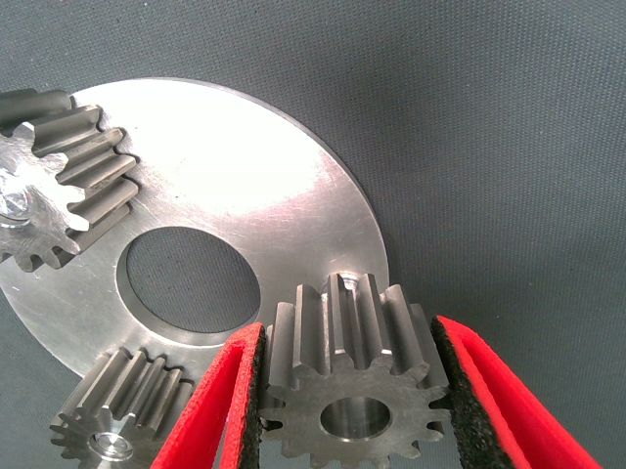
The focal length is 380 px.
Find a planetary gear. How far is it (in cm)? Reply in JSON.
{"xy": [355, 381], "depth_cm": 7.5}
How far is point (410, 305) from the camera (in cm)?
8.8
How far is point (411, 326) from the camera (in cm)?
8.1
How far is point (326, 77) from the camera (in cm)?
10.3
